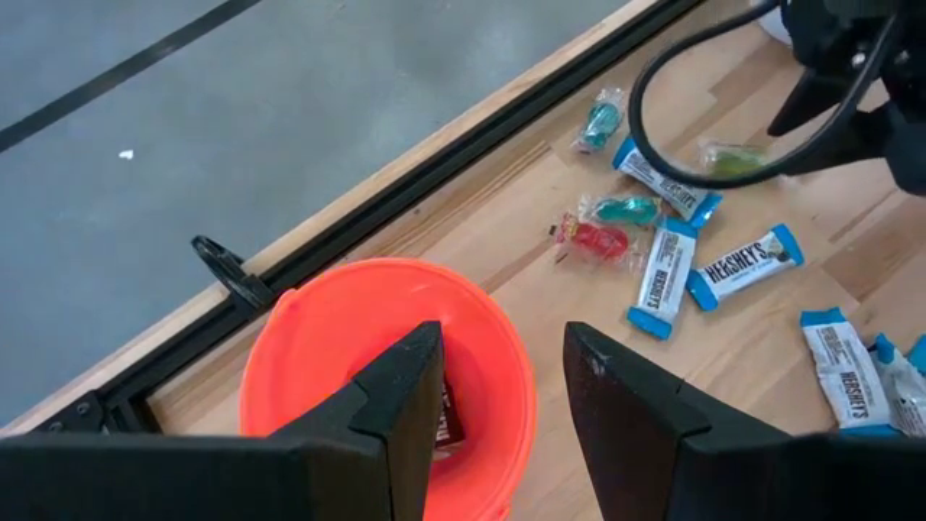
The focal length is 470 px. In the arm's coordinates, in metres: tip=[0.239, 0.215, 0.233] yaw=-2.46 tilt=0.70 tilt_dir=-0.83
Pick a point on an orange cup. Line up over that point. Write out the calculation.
Orange cup: pixel (290, 348)
Going straight down, the gripper lands at: (499, 395)
Offset right in the image ≈ -0.117 m
Offset up in the image ≈ 0.025 m
Image right, in the arm's axes = (cos(yaw), sin(yaw)) = (cos(-2.46), sin(-2.46)) = (-0.777, -0.630)
Image up, in the arm's axes = (-sin(yaw), cos(yaw)) = (0.630, -0.777)
Move = offset right × image right + offset up × image up = -0.117 × (-0.777, -0.630) + 0.025 × (0.630, -0.777) = (0.107, 0.054) m
New position = tip + move = (0.239, 0.215) + (0.107, 0.054) = (0.346, 0.269) m
Distance to move = √(0.107² + 0.054²) = 0.120 m
Lined up before moving (within 0.02 m)? 0.120 ≥ 0.02, so no
